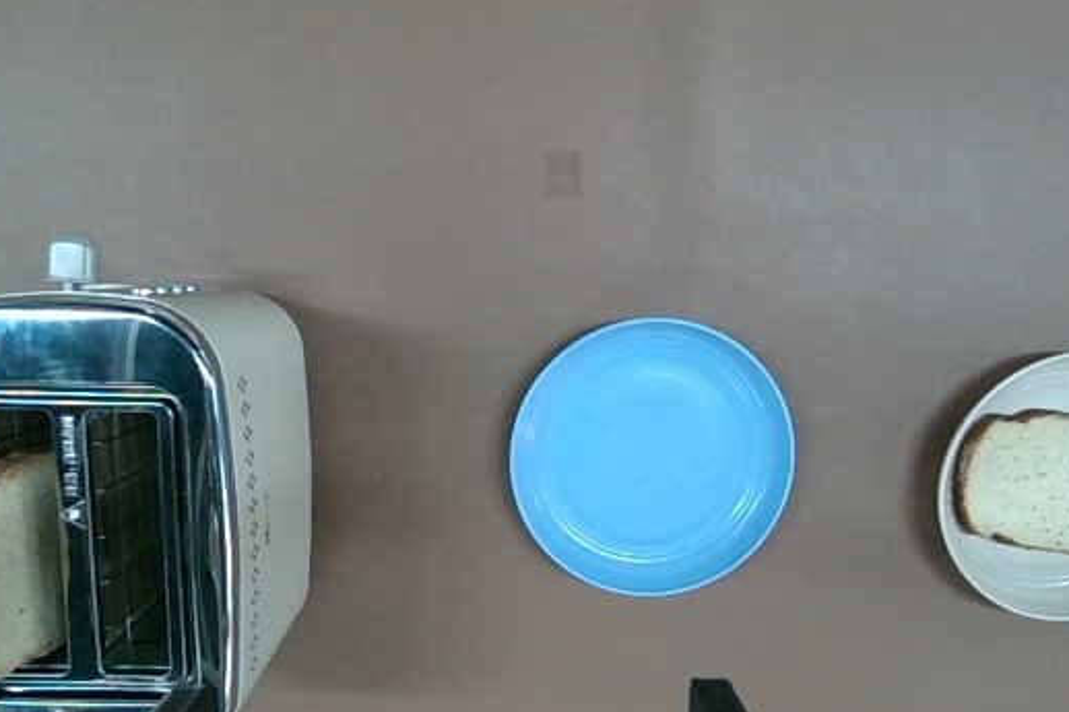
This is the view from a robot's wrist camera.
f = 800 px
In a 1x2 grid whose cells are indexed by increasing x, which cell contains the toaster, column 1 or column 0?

column 0

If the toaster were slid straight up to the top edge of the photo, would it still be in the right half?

no

